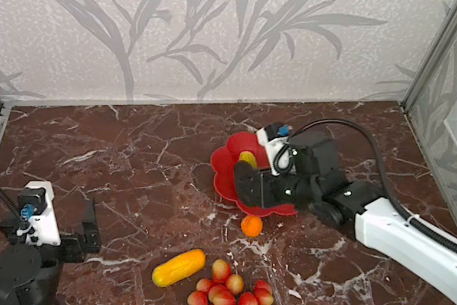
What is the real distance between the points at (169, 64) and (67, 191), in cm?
42.9
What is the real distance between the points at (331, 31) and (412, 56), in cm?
24.9
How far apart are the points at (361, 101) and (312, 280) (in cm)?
59.4
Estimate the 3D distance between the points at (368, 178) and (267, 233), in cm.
30.5
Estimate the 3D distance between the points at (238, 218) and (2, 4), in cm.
74.9
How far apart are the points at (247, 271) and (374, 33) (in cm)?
68.4
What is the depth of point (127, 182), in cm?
107.4
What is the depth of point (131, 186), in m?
1.07
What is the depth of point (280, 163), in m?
0.76
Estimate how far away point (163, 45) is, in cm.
113.8
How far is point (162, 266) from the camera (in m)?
0.90
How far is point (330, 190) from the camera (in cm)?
65.9
